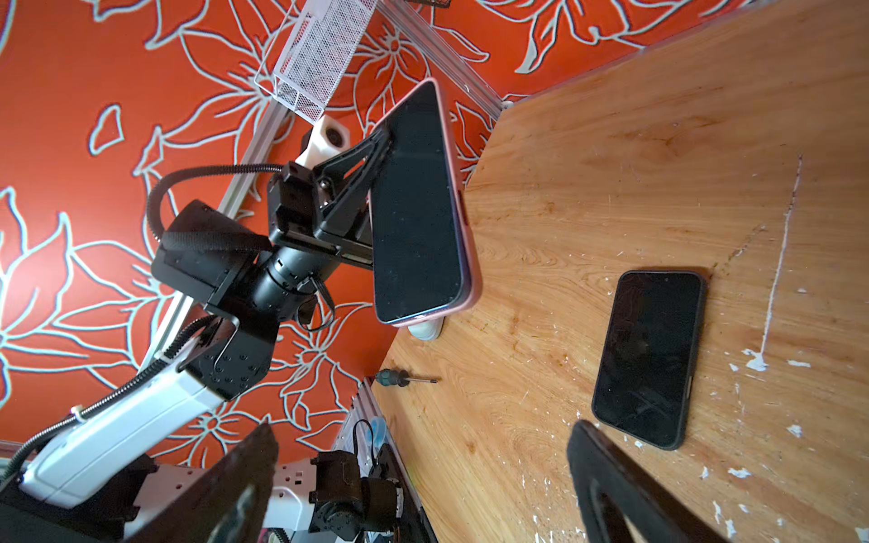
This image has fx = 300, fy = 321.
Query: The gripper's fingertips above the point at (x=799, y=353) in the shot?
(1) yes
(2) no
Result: (2) no
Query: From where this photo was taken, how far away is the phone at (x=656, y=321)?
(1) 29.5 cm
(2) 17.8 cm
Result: (1) 29.5 cm
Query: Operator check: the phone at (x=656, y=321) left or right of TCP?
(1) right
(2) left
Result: (1) right
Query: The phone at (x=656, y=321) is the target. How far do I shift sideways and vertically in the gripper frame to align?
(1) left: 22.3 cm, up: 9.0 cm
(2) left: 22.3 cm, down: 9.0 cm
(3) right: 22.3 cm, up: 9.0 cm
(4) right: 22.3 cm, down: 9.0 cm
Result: (4) right: 22.3 cm, down: 9.0 cm
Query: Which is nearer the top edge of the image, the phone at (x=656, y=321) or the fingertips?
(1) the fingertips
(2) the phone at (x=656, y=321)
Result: (2) the phone at (x=656, y=321)
